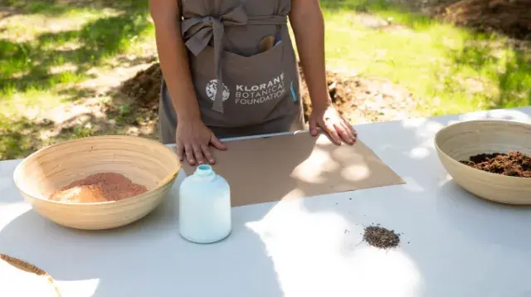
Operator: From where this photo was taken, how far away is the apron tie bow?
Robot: around 2.34 m
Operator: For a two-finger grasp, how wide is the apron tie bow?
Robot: around 0.17 m
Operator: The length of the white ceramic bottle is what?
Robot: around 0.16 m
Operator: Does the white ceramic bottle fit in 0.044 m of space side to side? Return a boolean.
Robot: false
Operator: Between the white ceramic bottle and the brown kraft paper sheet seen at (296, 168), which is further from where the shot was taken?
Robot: the brown kraft paper sheet
